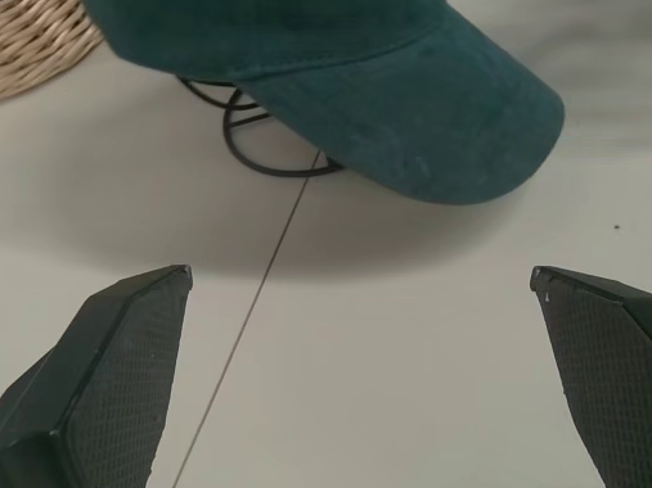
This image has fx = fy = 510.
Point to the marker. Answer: I don't see a marker.
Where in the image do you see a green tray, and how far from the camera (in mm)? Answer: The camera can't see the green tray from here.
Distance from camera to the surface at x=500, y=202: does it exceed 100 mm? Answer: Yes
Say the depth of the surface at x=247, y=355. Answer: About 213 mm.
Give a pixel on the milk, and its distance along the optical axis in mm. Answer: I can't tell, because I don't see any milk.
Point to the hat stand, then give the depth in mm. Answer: x=252, y=147, 288 mm
